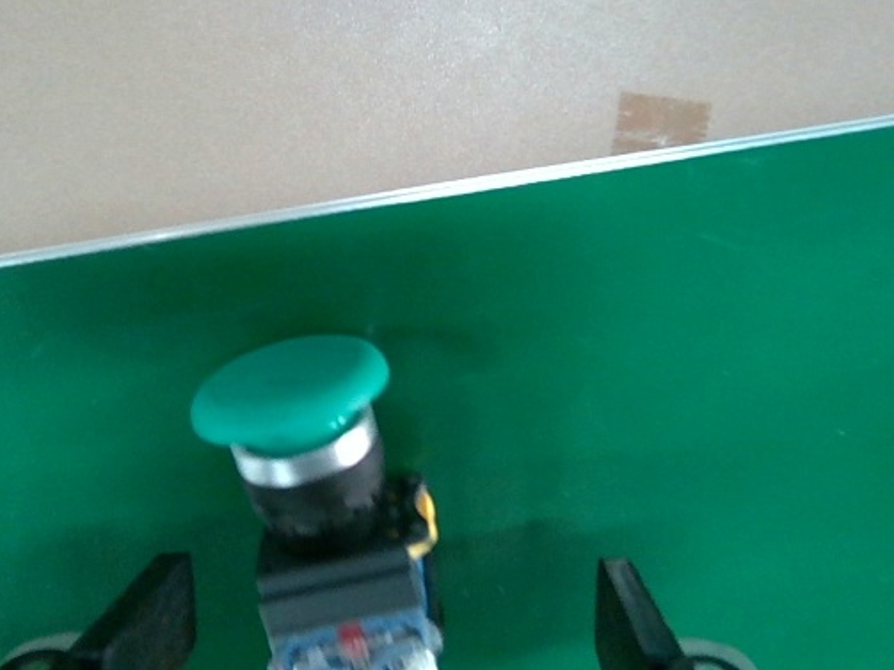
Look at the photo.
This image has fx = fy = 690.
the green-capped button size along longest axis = 0.04 m
